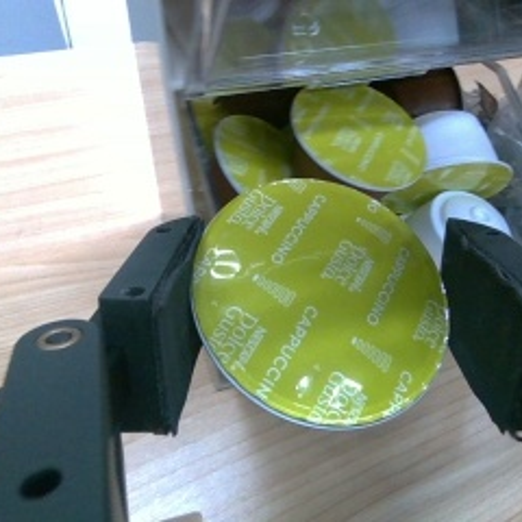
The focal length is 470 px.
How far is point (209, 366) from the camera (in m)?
0.215
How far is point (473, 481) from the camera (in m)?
0.188
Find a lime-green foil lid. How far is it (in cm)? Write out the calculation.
Pixel: (320, 303)
Opposite edges: (224, 208), (415, 398)
Span in pixels = sqrt((415 - 224)^2 + (398 - 208)^2) = 269 px
Real span: about 5.2 cm
Depth = focal length * real span / span in pixels = 470 * 5.2 / 269 = 9.1 cm
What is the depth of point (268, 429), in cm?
19.8
